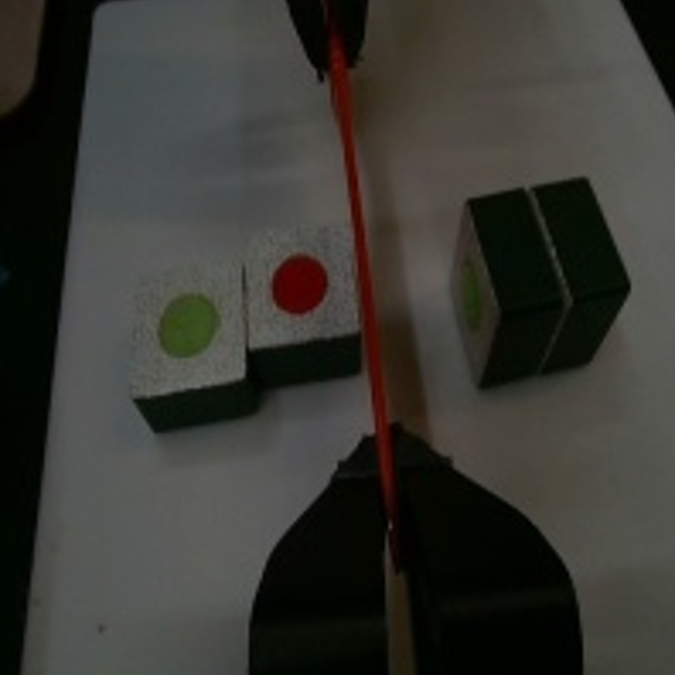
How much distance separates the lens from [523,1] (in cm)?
25.9

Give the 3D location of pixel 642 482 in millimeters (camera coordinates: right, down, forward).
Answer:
(98, 35, 160)

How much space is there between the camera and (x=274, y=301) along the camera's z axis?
0.169 meters

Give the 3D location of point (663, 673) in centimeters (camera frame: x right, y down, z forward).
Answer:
(9.2, 7.1, 13.8)

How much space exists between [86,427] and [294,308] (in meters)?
0.077

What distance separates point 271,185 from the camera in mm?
217

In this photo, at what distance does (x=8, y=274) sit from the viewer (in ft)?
0.682

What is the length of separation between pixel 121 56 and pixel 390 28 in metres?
0.126

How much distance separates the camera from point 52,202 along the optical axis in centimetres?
22.1

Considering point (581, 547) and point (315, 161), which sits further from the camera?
point (315, 161)

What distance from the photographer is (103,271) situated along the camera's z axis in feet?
0.671

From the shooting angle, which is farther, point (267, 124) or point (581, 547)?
point (267, 124)

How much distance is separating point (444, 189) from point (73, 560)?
165 millimetres

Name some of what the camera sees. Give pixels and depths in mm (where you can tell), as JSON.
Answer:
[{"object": "knife", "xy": [369, 305]}, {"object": "dark green double block", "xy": [533, 277], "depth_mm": 148}]

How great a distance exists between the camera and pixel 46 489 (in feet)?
0.560

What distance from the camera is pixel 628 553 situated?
0.152 m

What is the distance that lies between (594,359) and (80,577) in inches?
6.88
